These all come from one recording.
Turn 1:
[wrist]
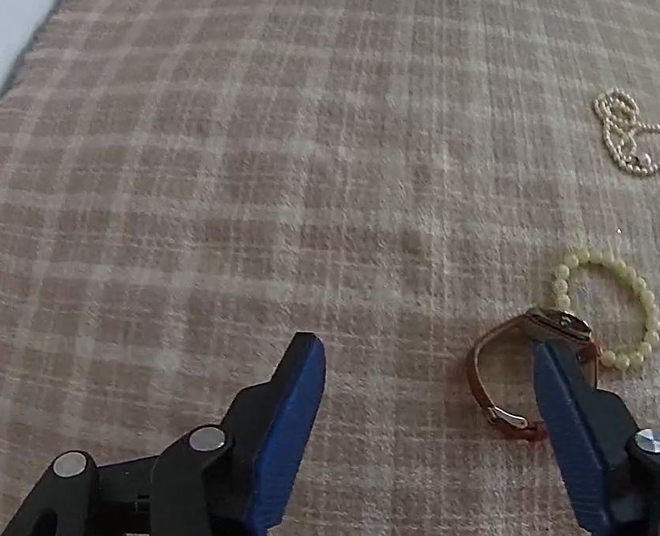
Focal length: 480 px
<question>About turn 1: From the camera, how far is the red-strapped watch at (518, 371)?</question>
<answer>around 20.3 centimetres</answer>
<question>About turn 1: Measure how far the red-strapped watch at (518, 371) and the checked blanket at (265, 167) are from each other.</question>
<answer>around 16.0 centimetres</answer>
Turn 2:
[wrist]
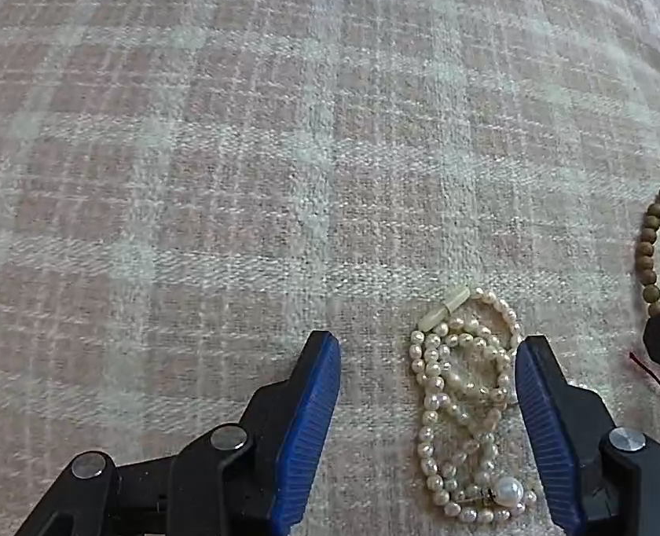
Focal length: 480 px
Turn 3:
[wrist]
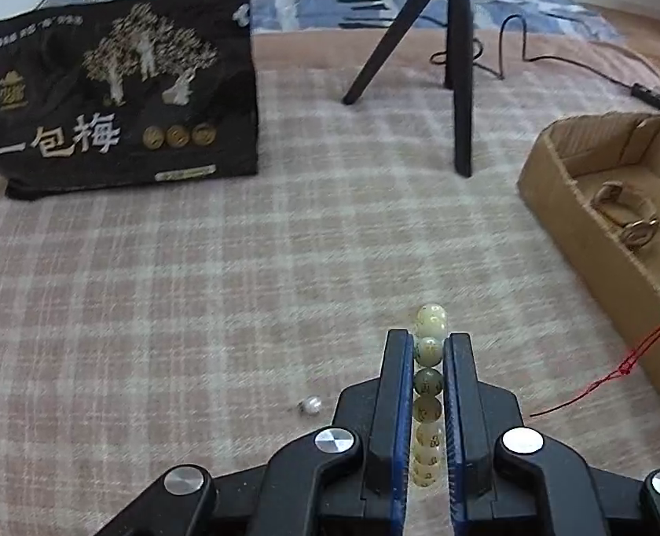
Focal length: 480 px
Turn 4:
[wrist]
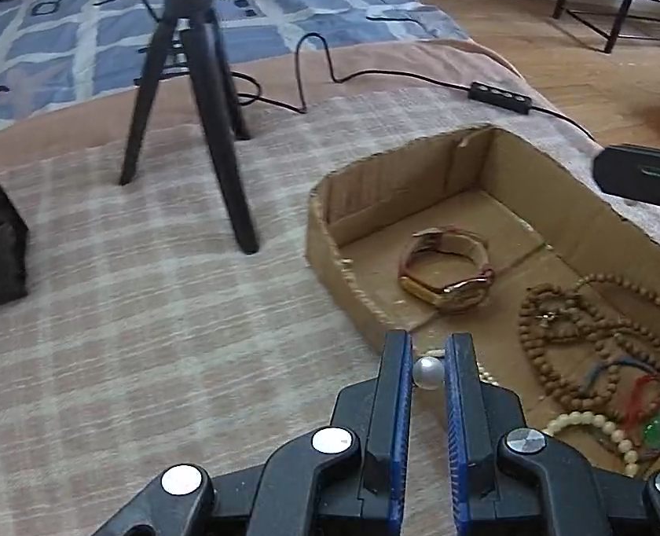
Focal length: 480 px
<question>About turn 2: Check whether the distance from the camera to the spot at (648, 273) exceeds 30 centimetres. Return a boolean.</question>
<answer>false</answer>
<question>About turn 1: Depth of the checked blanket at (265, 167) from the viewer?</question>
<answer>around 24.7 centimetres</answer>
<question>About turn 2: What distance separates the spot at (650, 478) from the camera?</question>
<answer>around 6.0 centimetres</answer>
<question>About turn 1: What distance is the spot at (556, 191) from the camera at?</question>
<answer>around 23.7 centimetres</answer>
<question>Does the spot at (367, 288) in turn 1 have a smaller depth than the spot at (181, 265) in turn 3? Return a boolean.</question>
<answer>true</answer>
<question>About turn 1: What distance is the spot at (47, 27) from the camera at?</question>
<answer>around 30.5 centimetres</answer>
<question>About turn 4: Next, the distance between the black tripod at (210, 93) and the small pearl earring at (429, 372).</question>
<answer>around 23.7 centimetres</answer>
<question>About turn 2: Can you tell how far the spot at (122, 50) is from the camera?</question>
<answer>around 14.6 centimetres</answer>
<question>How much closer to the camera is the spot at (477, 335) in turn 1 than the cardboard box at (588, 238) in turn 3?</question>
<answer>7.2 centimetres</answer>
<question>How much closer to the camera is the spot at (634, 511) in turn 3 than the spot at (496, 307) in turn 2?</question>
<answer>7.8 centimetres</answer>
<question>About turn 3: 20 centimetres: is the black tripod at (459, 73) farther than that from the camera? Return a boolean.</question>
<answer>true</answer>
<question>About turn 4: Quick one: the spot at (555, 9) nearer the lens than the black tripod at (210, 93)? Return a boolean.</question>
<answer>false</answer>
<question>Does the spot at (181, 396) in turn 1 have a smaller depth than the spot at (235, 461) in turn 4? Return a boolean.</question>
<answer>true</answer>
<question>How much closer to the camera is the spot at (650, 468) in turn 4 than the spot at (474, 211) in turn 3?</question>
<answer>13.3 centimetres</answer>
